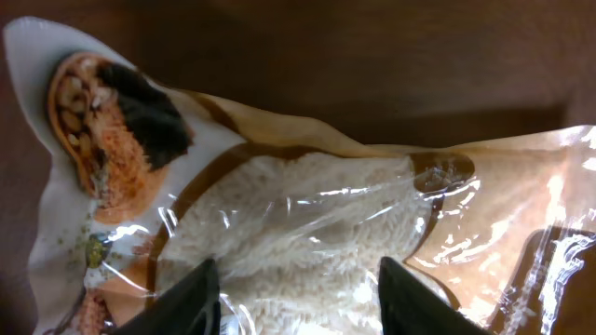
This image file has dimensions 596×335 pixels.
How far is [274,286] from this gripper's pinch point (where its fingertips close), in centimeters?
1.1

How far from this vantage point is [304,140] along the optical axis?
0.105 m

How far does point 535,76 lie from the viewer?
0.129 m

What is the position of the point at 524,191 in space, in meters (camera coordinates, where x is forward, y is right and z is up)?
(0.124, 0.093, -0.010)

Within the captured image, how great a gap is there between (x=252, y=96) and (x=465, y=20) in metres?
0.088

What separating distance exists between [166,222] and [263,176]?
0.034 metres

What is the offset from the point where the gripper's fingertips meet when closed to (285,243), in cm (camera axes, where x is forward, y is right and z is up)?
(0.6, -0.4, 0.8)

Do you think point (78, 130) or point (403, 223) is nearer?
point (78, 130)

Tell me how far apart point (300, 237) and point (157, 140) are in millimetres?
55

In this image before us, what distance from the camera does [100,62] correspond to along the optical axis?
3.35 inches

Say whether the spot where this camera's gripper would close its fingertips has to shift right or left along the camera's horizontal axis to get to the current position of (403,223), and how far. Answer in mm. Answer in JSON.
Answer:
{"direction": "right", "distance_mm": 39}

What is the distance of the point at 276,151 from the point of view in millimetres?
102

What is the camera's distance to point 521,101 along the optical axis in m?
0.130

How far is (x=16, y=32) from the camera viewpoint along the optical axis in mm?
82

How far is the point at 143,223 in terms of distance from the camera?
9.5 cm

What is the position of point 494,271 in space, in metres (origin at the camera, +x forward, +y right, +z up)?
(0.129, 0.084, -0.045)

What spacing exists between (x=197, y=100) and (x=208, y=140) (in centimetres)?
1.3

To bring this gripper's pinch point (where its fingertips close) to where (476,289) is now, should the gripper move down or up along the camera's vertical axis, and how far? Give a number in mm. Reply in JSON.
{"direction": "down", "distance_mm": 19}

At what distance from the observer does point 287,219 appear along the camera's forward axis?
0.101m

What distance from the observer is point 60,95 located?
0.085 m

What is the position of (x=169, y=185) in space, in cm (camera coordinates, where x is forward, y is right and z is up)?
(9.5, -4.1, -0.6)

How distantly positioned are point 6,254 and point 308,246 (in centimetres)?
9.5

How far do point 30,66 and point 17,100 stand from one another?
0.038 feet
